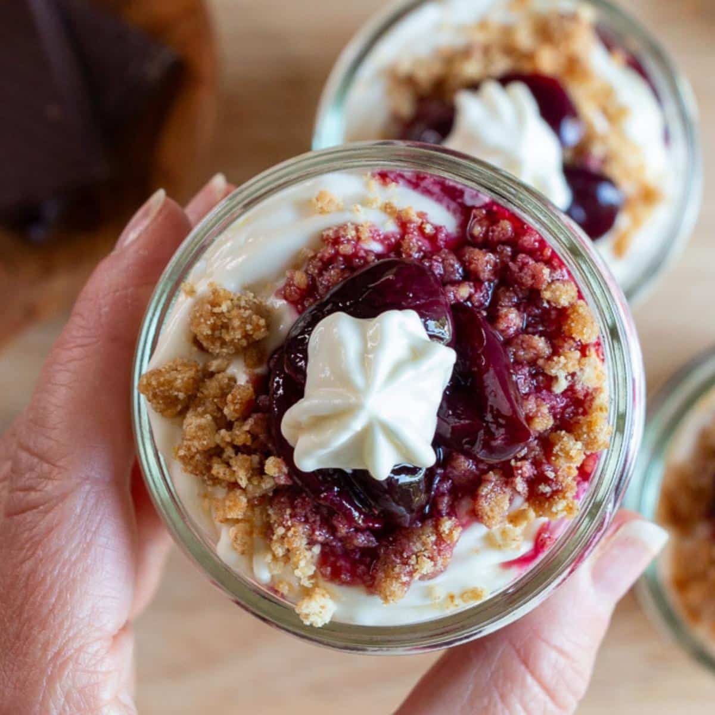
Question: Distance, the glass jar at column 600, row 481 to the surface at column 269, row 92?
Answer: My estimate is 6 inches.

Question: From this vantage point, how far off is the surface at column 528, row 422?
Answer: It's about 8 inches away.

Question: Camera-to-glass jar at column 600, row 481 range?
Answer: It's 9 inches away.

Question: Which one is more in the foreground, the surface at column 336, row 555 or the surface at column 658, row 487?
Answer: The surface at column 336, row 555 sits closer.

